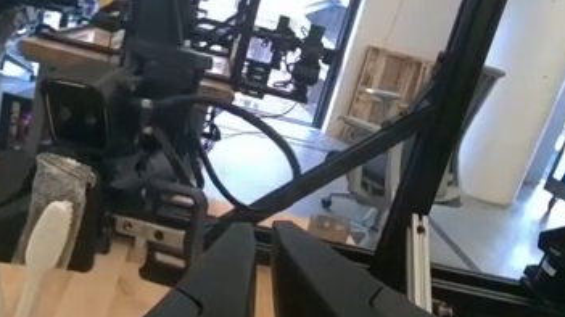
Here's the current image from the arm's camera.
For alignment with the toothbrush at <49, 235>, would you move the gripper left or right?
a) right b) left
-> b
How much more forward travel do the fingers need to be level with the toothbrush at <49, 235>?
a) 54 mm b) 102 mm
-> b
